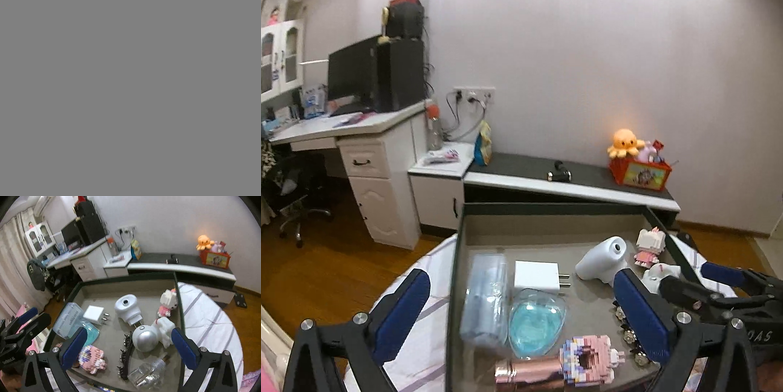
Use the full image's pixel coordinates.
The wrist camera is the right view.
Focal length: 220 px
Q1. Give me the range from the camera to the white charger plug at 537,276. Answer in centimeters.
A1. The white charger plug at 537,276 sits about 23.5 cm away.

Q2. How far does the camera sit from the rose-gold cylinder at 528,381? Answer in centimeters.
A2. Close to 12.7 cm.

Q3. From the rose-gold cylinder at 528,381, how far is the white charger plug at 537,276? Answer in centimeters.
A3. roughly 12.0 cm

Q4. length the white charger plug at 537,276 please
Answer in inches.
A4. I'd put the white charger plug at 537,276 at 1.9 in.

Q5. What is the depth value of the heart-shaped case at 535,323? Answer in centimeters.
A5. Estimated at 20.7 cm.

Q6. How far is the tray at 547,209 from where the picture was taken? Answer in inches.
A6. Looks like 11.6 in.

